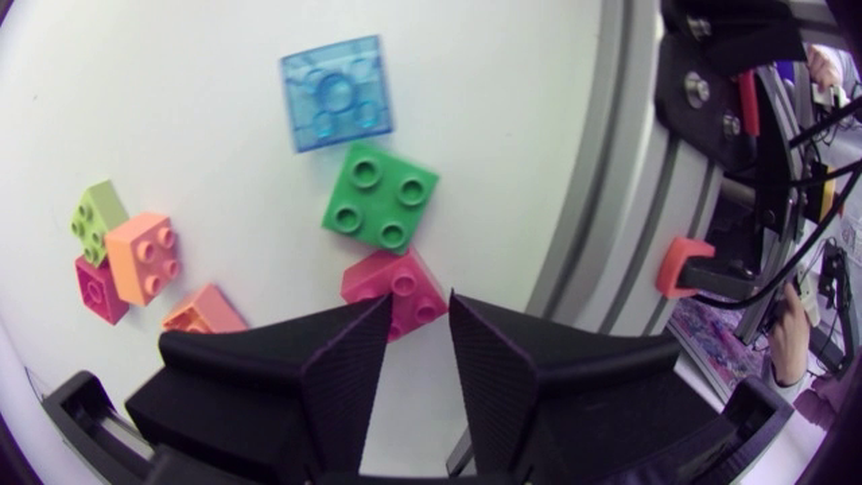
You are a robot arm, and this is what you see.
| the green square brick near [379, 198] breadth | 0.030 metres |
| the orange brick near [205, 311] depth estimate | 0.104 metres |
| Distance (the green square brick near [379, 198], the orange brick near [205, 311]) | 0.091 metres |
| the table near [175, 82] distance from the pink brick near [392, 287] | 0.126 metres |
